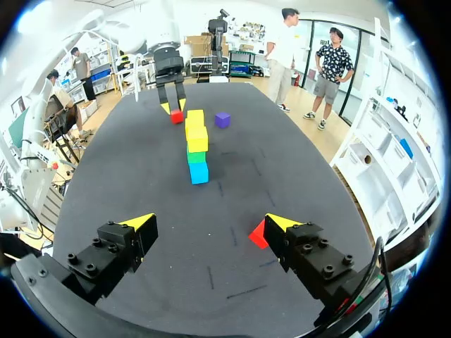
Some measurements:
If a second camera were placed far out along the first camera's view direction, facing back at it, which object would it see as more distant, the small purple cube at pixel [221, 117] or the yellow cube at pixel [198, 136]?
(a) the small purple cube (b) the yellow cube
(b) the yellow cube
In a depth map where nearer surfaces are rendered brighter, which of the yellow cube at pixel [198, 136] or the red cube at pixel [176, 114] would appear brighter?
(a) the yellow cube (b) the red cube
(a) the yellow cube
